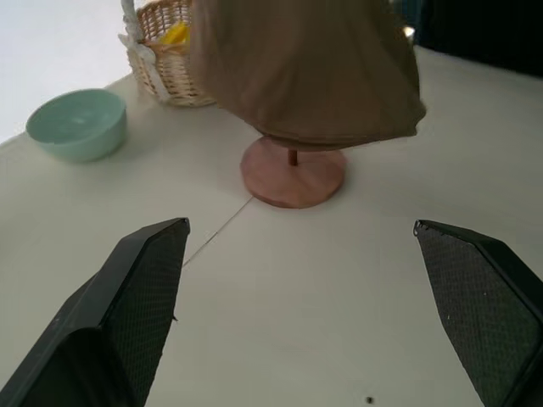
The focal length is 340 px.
Input: By how much does the camera's distance to the teal bowl at [79, 123] exceed its distance to the cap at [305, 71]?
Output: Roughly 26.2 centimetres.
Input: By how much does the camera's distance to the spot at [134, 86] exceed its distance to the spot at [251, 150]?
Output: Roughly 13.4 centimetres.
Input: By how much does the camera's distance to the spot at [115, 119] exceed its distance to the spot at [489, 321]?
Output: Roughly 43.6 centimetres.
